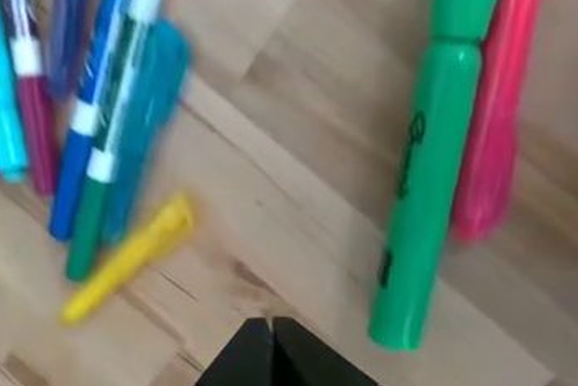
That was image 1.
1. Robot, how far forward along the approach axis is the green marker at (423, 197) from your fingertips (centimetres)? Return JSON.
{"answer_cm": 5.6}
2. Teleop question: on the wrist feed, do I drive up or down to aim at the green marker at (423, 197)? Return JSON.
{"answer": "up"}
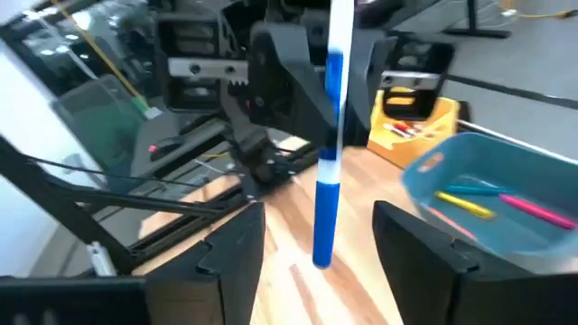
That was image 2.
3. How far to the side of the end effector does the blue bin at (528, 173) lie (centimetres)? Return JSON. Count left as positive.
{"left_cm": -30.8}
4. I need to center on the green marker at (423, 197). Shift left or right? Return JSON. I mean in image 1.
{"answer": "right"}
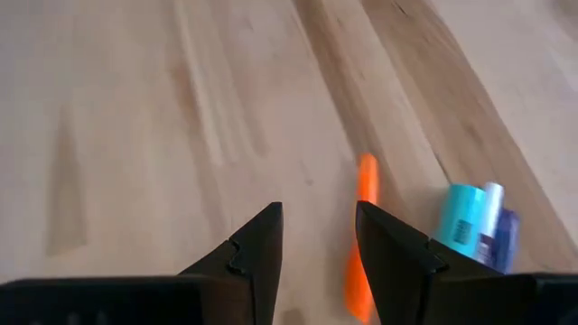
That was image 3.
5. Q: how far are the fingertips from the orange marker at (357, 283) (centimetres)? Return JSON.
{"answer_cm": 6.7}
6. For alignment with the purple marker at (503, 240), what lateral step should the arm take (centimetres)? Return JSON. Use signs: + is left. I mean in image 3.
{"left_cm": -9.6}
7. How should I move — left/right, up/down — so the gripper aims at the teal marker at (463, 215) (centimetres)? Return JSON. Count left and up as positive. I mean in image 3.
{"left_cm": -7.4, "up_cm": -2.1}
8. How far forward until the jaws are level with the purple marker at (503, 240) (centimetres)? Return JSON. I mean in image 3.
{"answer_cm": 2.9}
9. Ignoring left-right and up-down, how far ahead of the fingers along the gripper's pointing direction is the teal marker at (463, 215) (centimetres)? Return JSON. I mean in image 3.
{"answer_cm": 3.3}
